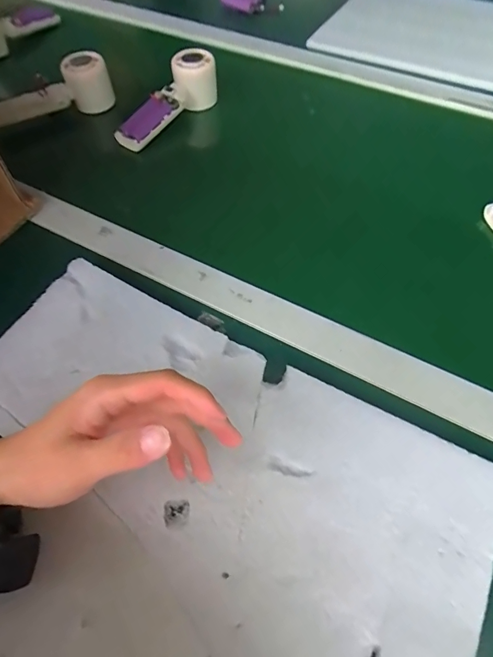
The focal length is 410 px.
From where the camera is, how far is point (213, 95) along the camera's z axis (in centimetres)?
56.3

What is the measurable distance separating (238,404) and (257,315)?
0.10 m

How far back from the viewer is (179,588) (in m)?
0.25

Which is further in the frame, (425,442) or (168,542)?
(425,442)

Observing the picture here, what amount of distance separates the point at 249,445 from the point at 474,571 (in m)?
0.16

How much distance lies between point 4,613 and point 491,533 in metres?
0.31

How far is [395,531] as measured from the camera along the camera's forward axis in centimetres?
26.5

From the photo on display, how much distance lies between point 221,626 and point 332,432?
0.14m

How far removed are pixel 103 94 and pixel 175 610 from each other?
59.1 cm

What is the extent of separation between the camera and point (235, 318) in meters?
0.37

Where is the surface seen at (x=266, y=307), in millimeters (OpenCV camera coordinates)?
(18, -20, 379)

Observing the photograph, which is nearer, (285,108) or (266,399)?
(266,399)

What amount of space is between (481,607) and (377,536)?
6.7 centimetres

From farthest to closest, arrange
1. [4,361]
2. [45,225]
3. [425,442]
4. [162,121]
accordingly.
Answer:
[162,121] → [45,225] → [4,361] → [425,442]

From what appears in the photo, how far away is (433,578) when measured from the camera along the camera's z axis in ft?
0.82

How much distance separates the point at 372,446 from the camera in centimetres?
29.6

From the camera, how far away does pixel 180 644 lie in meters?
0.24

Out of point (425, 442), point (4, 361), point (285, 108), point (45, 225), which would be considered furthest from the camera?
point (285, 108)

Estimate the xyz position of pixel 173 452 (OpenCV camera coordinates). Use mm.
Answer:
(-48, 81, 267)

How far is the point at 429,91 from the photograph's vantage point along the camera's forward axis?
558 mm

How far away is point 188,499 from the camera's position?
28.5 cm

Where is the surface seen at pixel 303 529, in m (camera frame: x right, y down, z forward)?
(0.038, 0.133, 0.269)
